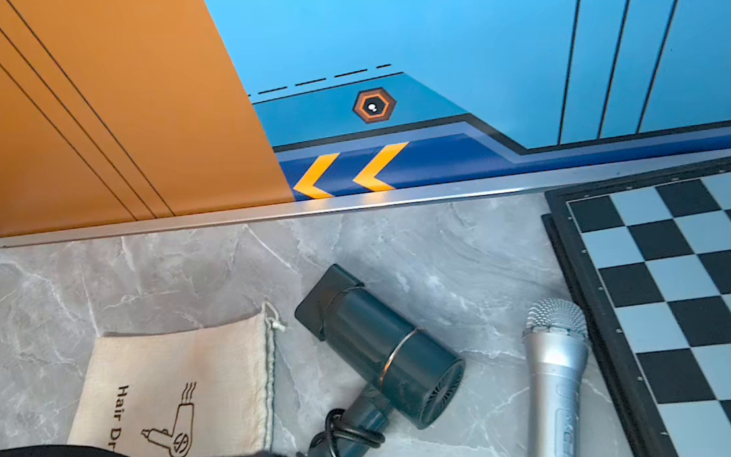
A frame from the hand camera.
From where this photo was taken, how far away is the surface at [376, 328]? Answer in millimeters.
394mm
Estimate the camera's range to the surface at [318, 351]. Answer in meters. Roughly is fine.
0.46m
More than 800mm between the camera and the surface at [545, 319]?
Nope
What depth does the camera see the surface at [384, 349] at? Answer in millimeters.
382mm
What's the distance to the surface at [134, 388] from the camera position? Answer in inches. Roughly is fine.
18in
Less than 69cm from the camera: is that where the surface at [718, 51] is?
Yep
